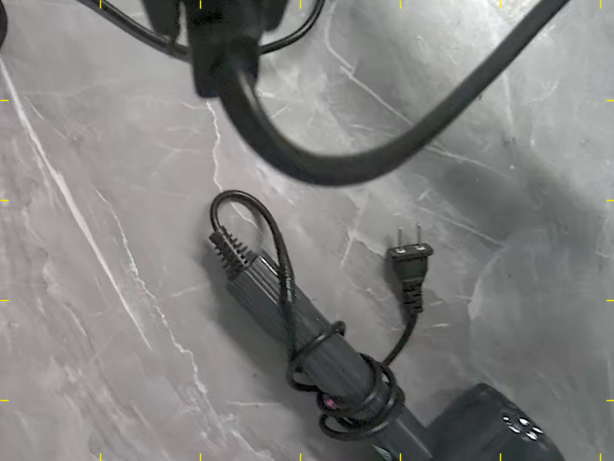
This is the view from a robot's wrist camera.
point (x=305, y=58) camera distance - 36 cm
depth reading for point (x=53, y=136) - 34 cm
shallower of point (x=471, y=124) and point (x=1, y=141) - point (x=1, y=141)
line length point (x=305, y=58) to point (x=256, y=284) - 14 cm
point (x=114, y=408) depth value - 35 cm
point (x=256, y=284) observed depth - 33 cm
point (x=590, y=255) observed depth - 42 cm
